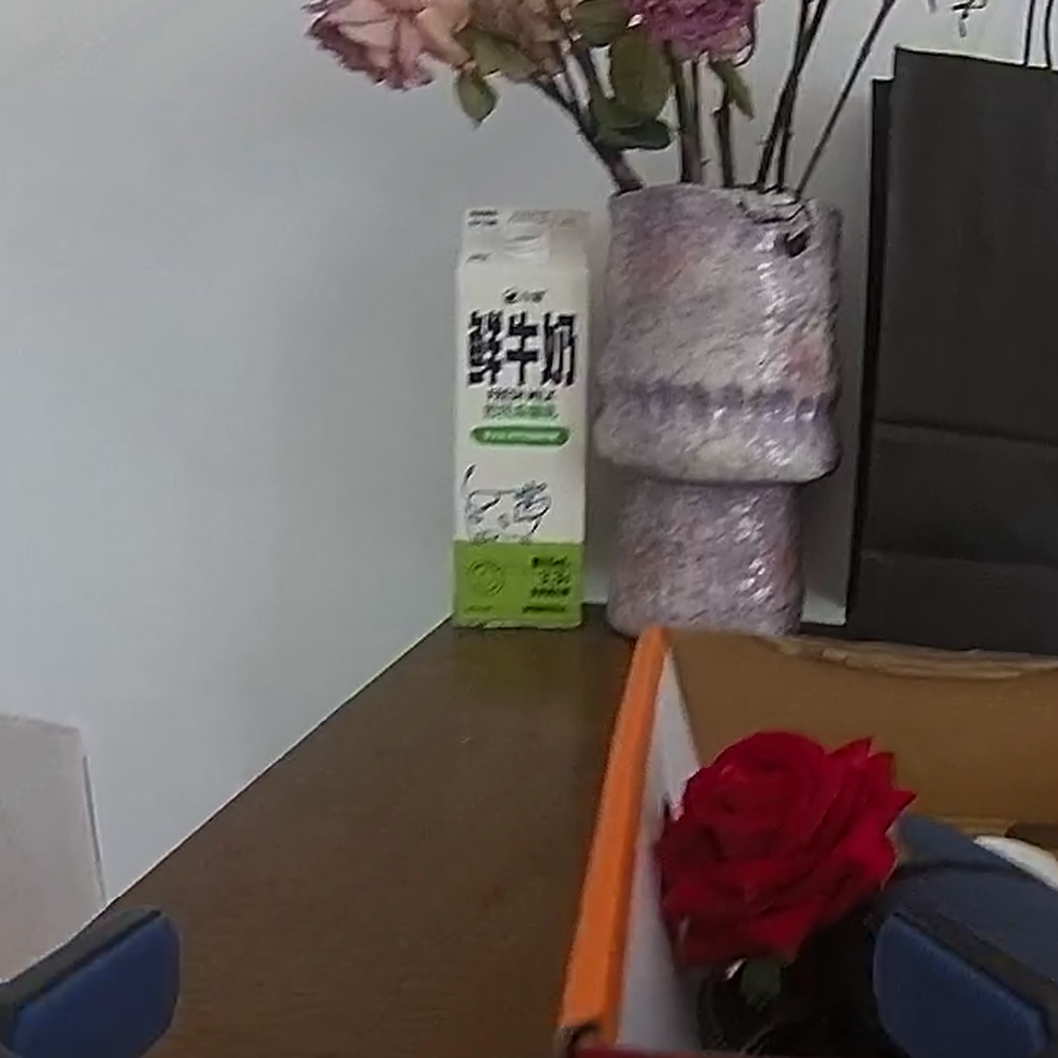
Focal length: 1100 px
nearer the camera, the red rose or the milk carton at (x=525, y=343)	red rose
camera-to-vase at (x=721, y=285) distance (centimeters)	51
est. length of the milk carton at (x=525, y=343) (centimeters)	23
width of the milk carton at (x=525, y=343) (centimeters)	7
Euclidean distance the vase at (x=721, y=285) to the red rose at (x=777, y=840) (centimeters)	37
